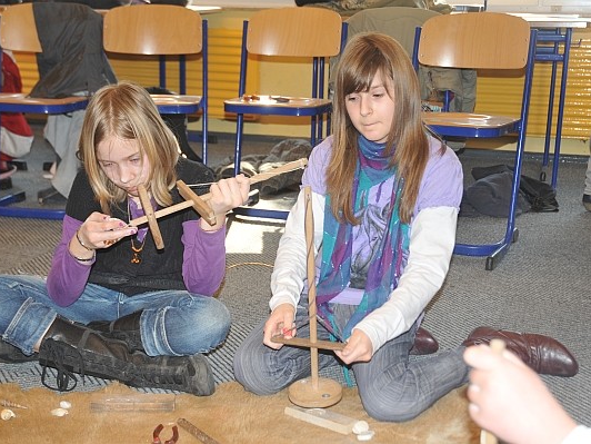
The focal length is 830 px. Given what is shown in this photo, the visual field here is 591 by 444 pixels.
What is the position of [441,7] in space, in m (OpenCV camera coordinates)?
(0.57, -0.83, 3.21)

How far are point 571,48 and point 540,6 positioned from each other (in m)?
0.30

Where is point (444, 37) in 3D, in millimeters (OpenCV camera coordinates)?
(440, -543, 2437)

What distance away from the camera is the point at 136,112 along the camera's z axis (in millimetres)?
1396

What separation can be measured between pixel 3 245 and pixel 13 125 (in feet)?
2.84

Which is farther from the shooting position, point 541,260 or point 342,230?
point 541,260

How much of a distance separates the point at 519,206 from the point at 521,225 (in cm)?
19

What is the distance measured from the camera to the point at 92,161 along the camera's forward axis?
142cm

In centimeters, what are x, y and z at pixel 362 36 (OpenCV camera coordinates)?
(11, -31, 140)

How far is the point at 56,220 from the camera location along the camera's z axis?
8.66 feet

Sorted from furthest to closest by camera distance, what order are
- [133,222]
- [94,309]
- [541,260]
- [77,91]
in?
[77,91] → [541,260] → [94,309] → [133,222]

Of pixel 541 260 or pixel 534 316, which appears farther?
pixel 541 260

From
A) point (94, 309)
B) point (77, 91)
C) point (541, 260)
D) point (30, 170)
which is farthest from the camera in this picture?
point (30, 170)

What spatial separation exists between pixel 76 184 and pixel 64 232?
0.31 feet

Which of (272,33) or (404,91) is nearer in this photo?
(404,91)

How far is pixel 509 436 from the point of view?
18.4 inches

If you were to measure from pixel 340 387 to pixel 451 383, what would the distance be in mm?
186

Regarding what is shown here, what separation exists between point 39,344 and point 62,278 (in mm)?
132

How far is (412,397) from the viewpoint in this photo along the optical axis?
1330mm

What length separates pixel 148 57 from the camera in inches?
157

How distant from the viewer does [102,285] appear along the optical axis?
1562 millimetres

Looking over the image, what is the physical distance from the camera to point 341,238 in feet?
4.79

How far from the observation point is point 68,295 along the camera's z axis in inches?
58.7
